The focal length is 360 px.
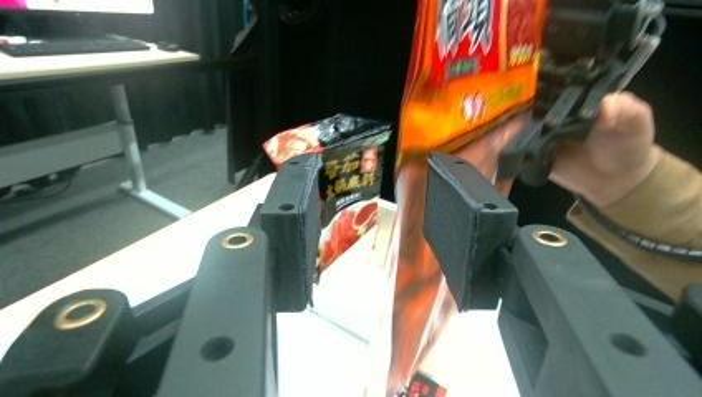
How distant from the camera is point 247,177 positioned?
160.5cm

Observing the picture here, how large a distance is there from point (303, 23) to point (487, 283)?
1.49 meters

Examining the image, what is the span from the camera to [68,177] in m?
1.89

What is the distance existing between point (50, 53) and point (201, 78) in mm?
1425

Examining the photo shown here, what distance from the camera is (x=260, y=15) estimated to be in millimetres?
1355

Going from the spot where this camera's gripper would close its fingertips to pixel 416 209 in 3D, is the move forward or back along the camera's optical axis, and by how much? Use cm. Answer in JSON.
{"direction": "forward", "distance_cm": 3.7}

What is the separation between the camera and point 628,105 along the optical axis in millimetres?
248

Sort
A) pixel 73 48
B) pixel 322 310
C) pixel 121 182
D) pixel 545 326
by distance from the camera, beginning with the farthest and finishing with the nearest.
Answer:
1. pixel 121 182
2. pixel 73 48
3. pixel 322 310
4. pixel 545 326

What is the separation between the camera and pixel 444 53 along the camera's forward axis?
0.12 m

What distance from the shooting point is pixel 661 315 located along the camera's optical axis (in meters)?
0.06

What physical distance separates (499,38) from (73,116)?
2274mm

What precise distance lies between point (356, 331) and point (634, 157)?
0.30m

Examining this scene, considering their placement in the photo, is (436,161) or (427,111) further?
(427,111)

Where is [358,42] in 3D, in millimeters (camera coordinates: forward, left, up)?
(1316, -28, 576)

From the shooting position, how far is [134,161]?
1709 mm

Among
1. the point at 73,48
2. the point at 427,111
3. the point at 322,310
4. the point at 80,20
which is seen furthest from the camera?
the point at 80,20

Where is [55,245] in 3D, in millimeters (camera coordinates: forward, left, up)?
(1459, 1210, -191)

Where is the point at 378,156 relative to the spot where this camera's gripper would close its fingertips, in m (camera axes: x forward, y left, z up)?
(0.326, -0.028, 0.047)

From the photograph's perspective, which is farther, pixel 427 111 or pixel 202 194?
pixel 202 194

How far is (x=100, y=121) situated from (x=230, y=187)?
0.81 m

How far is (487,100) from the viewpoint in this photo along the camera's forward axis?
0.16m

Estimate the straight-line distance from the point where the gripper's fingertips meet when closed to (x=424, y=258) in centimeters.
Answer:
7.4

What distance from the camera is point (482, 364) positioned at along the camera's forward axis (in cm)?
37.9

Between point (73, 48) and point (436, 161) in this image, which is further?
point (73, 48)

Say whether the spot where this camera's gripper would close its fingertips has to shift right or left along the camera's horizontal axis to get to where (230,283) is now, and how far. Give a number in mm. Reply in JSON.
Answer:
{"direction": "left", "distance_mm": 26}

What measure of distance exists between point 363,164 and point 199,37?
7.704ft

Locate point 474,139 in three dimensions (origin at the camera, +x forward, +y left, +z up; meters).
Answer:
(0.168, -0.058, 0.028)
